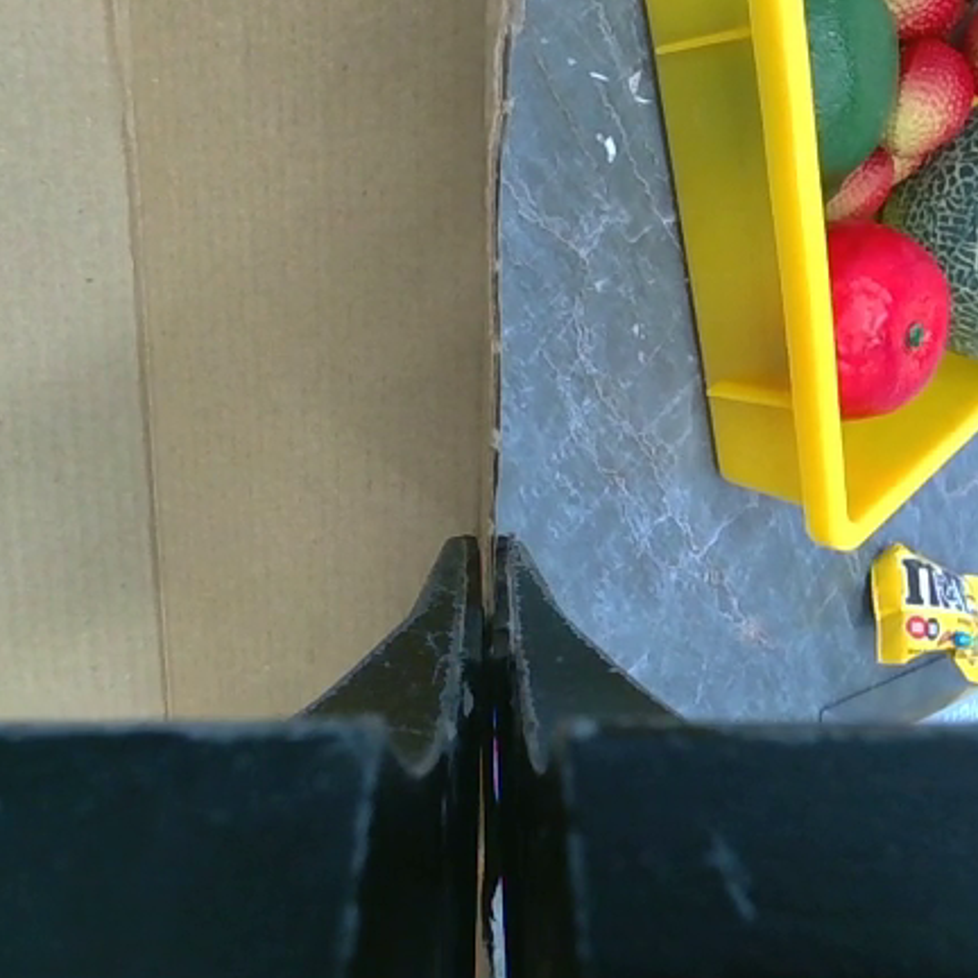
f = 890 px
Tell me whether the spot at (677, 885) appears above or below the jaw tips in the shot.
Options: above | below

below

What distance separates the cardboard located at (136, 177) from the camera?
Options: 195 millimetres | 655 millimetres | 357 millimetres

195 millimetres

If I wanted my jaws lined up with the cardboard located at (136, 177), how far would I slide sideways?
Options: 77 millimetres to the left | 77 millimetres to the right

77 millimetres to the left

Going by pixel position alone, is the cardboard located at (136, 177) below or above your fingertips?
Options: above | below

above

